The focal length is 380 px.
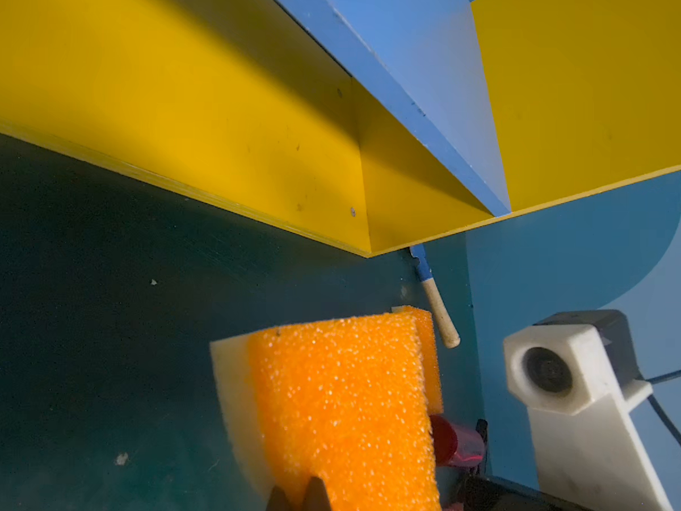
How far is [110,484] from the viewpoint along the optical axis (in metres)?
0.16

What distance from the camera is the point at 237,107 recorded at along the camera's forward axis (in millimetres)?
277

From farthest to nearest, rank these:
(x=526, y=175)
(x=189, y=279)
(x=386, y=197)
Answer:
(x=386, y=197) → (x=526, y=175) → (x=189, y=279)

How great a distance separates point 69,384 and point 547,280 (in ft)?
2.42

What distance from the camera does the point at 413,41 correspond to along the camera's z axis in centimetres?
20.4

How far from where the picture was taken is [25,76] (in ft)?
0.53

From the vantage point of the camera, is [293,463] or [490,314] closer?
[293,463]

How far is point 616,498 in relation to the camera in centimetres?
15.9

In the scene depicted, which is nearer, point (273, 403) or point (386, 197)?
point (273, 403)

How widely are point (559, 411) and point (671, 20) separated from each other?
28.9 centimetres

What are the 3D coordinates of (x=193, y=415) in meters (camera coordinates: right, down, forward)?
(-0.085, 0.086, 0.206)

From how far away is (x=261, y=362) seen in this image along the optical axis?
0.09 m

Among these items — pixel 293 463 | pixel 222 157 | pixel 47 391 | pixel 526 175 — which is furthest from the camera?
pixel 526 175

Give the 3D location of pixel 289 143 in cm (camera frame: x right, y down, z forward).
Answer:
(-4.5, -8.5, 32.2)

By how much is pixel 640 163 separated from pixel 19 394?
0.39 metres

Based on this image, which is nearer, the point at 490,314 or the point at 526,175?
the point at 526,175

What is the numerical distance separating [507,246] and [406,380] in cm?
71.4

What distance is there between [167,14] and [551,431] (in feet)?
0.98

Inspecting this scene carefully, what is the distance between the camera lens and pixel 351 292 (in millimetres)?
379

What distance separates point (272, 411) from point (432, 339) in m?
0.41

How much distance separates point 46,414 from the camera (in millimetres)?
147

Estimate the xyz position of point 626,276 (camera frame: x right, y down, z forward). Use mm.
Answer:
(447, 34, 667)

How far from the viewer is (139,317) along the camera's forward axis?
0.19 m
